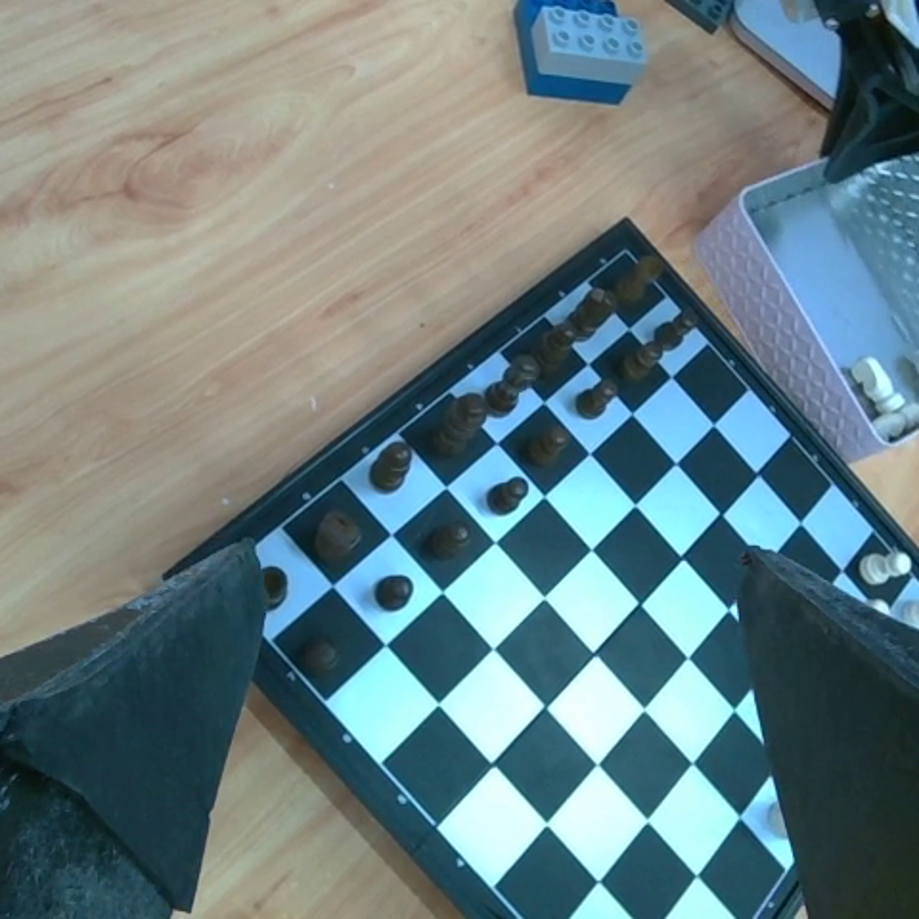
1. What lateral correction lines the TCP up with the blue brick at (579,89), in centimetres? Number only. Positive means right.
+4.3
2. How far back from the lens is the blue brick at (579,89), in centimetres? Number only.
50.7
